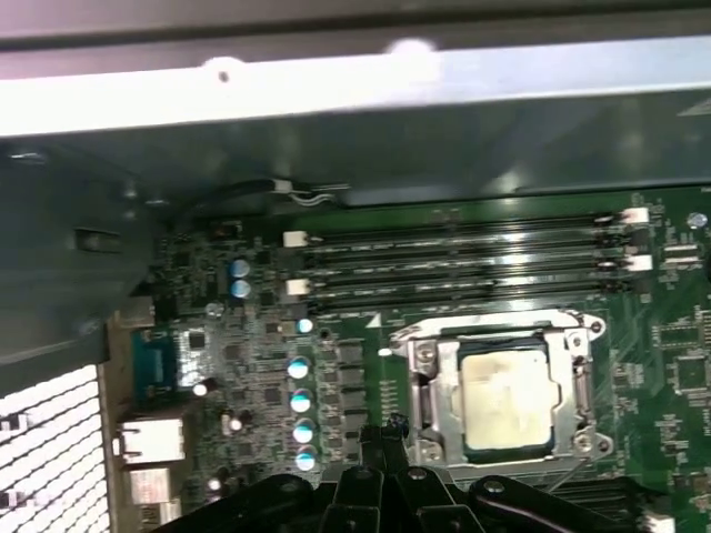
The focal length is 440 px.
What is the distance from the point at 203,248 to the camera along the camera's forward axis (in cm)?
20.4

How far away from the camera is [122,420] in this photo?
175 millimetres

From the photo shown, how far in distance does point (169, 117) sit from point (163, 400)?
17.3cm

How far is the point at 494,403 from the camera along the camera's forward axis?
19.8 cm

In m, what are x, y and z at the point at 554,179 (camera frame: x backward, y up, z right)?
(-0.180, 0.038, 0.083)

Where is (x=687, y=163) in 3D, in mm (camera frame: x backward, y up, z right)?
(-166, 42, 127)

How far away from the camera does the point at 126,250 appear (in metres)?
0.138

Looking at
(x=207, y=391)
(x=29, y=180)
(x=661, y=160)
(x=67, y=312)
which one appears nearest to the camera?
(x=29, y=180)

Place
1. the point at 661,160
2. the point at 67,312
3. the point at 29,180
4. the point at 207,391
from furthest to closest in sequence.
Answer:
the point at 207,391 > the point at 661,160 > the point at 67,312 > the point at 29,180

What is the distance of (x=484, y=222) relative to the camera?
20.5 centimetres

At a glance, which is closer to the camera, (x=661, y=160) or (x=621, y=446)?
(x=661, y=160)

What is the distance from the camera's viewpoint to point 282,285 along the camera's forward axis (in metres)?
0.201

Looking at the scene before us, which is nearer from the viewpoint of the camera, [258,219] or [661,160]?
[661,160]

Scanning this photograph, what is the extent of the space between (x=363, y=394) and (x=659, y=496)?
13.6cm

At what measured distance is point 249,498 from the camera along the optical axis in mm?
95

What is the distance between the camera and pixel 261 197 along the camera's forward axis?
0.172m

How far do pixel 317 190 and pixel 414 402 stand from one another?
0.105 meters

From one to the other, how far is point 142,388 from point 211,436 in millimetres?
39

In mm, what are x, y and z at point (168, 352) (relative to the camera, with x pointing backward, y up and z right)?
(-202, -37, -85)

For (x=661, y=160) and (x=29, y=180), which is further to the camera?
(x=661, y=160)

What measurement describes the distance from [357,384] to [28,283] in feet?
0.447

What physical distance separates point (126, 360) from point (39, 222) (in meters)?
0.099

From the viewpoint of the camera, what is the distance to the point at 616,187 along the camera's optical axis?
0.664 feet
